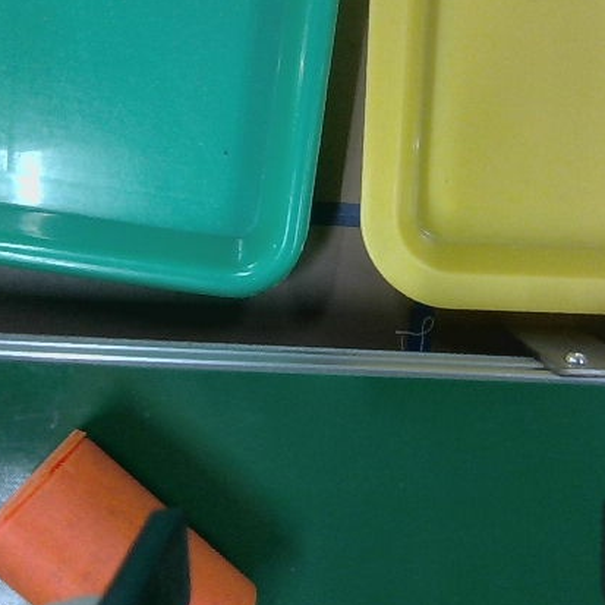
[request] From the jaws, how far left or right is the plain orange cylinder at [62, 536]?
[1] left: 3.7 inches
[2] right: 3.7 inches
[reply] [1]
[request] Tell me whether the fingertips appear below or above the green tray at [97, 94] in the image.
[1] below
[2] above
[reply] [1]
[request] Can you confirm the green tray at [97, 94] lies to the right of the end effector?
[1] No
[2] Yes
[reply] [1]
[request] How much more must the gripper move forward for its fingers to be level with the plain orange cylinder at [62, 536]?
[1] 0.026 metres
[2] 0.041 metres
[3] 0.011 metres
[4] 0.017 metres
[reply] [2]
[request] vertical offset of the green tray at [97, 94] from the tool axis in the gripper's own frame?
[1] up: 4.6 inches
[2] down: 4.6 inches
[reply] [1]
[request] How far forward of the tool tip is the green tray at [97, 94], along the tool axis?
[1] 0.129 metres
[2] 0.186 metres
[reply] [1]
